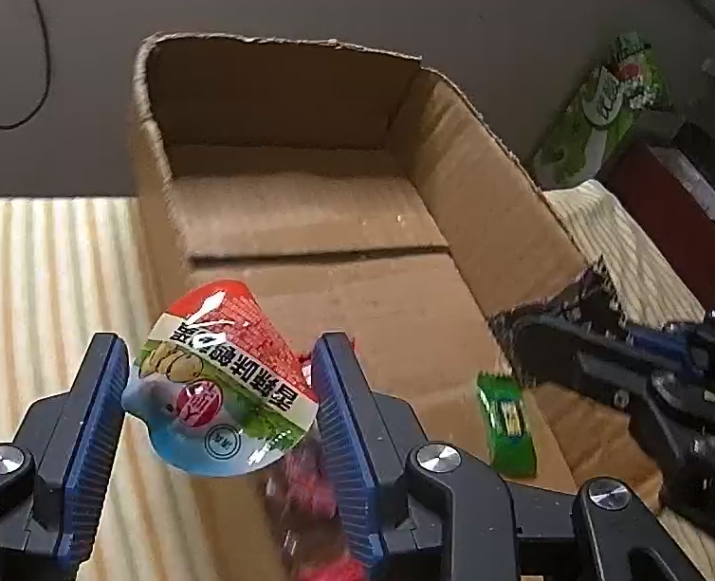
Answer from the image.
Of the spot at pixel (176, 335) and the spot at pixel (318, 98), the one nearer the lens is the spot at pixel (176, 335).
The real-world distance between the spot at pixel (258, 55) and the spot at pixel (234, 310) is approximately 18.7 centimetres.
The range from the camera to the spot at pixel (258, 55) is 26.7 centimetres.
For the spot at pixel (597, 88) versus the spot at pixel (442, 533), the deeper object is the spot at pixel (597, 88).
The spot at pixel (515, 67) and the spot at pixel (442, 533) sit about 78.4 centimetres from each other.
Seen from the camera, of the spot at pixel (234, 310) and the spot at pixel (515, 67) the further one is the spot at pixel (515, 67).
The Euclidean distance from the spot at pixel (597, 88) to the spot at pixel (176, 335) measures 86.9 centimetres.
